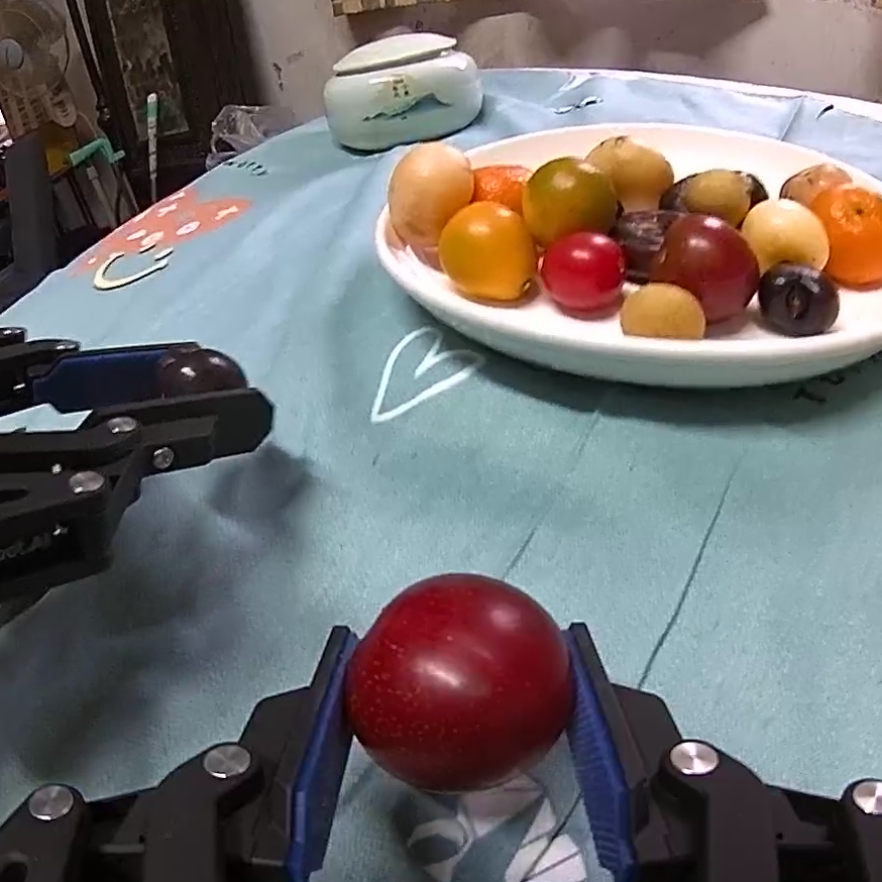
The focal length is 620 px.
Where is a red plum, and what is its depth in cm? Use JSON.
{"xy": [459, 682], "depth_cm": 9.3}
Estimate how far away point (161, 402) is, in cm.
14.1
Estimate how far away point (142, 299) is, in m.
0.327
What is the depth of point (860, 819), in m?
0.060
